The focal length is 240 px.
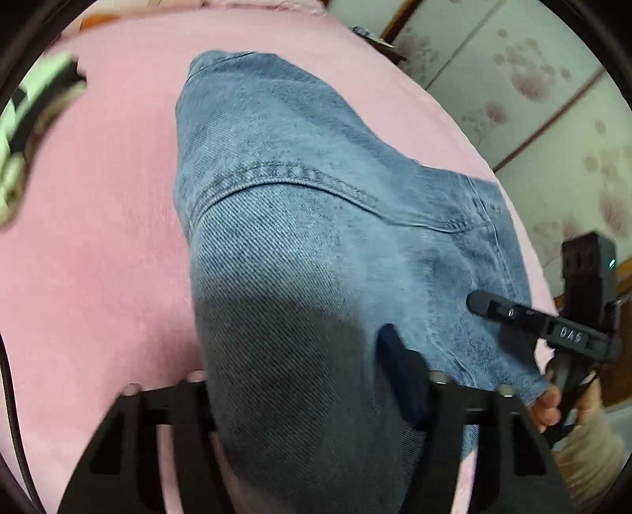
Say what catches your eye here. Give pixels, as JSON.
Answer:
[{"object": "pink fleece-covered bed", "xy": [99, 237]}]

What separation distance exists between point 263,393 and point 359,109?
1.221 feet

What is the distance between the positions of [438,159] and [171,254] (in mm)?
389

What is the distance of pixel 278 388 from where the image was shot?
6.4cm

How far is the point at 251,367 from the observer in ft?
0.213

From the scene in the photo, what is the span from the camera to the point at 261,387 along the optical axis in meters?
0.063

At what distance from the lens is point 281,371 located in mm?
66

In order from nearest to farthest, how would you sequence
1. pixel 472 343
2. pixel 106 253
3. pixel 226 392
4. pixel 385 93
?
pixel 226 392
pixel 106 253
pixel 472 343
pixel 385 93

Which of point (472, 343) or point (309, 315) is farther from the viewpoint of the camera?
point (472, 343)

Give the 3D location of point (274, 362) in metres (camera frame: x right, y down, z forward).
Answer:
(-0.012, 0.027, 0.066)

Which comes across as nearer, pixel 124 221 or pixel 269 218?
pixel 269 218

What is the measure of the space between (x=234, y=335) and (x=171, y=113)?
24.2 centimetres

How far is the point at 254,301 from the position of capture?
0.227 feet

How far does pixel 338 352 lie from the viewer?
7.8 cm

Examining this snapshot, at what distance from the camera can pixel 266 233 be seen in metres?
0.074

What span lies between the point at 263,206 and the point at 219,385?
0.059m

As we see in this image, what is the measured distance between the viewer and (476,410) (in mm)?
57

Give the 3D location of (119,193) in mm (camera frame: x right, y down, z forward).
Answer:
(-147, -57, 133)
